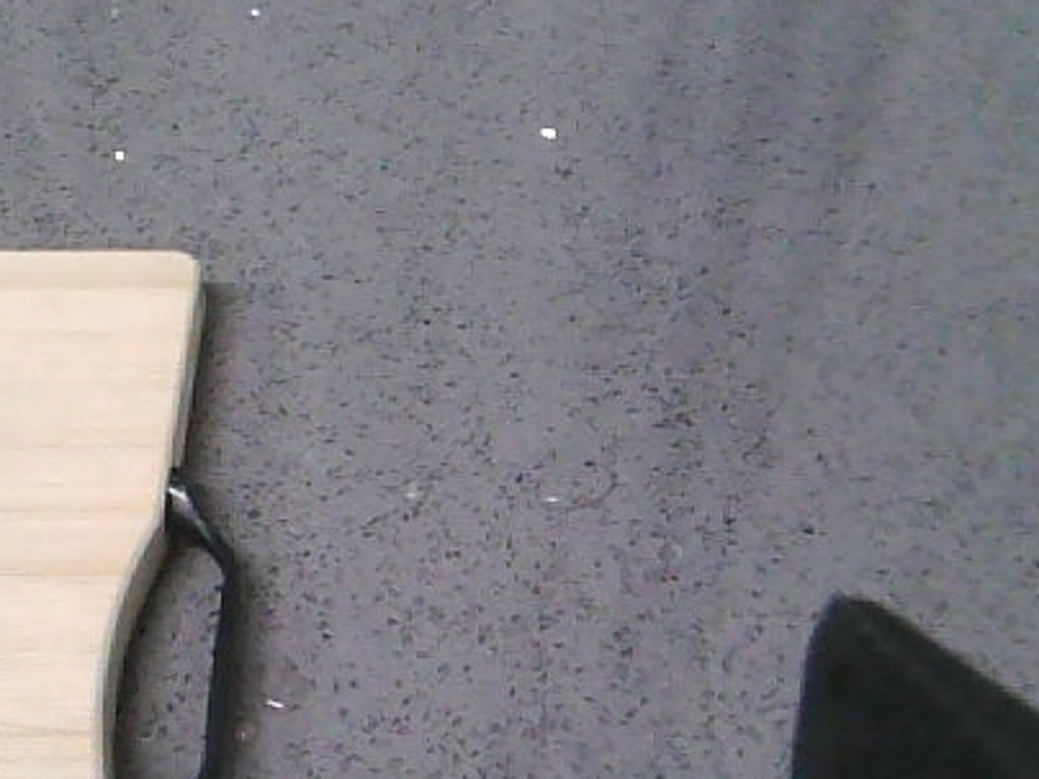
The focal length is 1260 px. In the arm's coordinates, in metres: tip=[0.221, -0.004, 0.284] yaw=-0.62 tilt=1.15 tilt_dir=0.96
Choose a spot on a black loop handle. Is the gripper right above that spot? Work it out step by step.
Black loop handle: pixel (201, 667)
Going straight down, the gripper lands: below the image
Gap right in the image ≈ -0.057 m
Gap up in the image ≈ 0.107 m
Image right, in the arm's axes = (cos(yaw), sin(yaw)) = (cos(-0.62), sin(-0.62)) = (0.814, -0.581)
Image up, in the arm's axes = (-sin(yaw), cos(yaw)) = (0.581, 0.814)
Move = gap right × image right + gap up × image up = -0.057 × (0.814, -0.581) + 0.107 × (0.581, 0.814) = (0.016, 0.120) m
New position = tip + move = (0.221, -0.004) + (0.016, 0.120) = (0.237, 0.116) m
Length of the move = √(0.016² + 0.120²) = 0.121 m
Lined up (within 0.02 m)? 0.121 ≥ 0.02, so no
